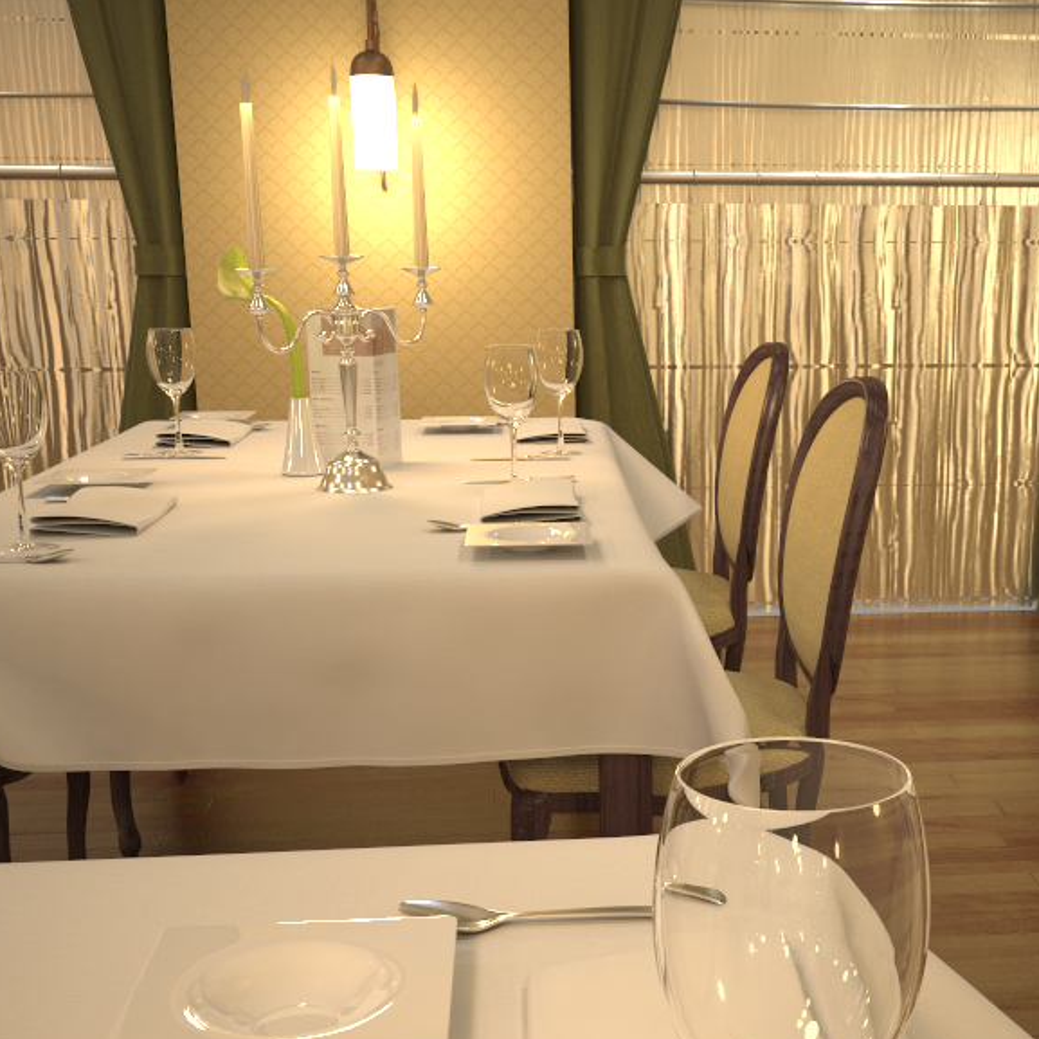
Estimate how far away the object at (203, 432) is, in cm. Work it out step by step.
Edge pixels: (159, 428), (247, 436)
Real size ≈ 17.9 cm
Size in pixels = √((247 - 159)² + (436 - 428)²) = 88 px
Focal length ≈ 1600 px
Distance = focal length × real size / size in pixels = 1600 × 17.9 / 88 = 325.5 cm
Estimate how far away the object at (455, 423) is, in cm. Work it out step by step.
Edge pixels: (421, 423), (499, 423)
Real size ≈ 16.6 cm
Size in pixels = 499 - 421 = 78 px
Distance = focal length × real size / size in pixels = 1600 × 16.6 / 78 = 340.5 cm
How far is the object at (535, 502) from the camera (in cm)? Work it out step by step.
Edge pixels: (481, 501), (578, 498)
Real size ≈ 14.4 cm
Size in pixels = √((578 - 481)² + (501 - 498)²) = 97 px
Distance = focal length × real size / size in pixels = 1600 × 14.4 / 97 = 237.5 cm
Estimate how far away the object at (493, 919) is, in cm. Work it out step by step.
Edge pixels: (399, 910), (651, 916)
Real size ≈ 14.8 cm
Size in pixels = √((651 - 399)² + (916 - 910)²) = 252 px
Distance = focal length × real size / size in pixels = 1600 × 14.8 / 252 = 94.0 cm
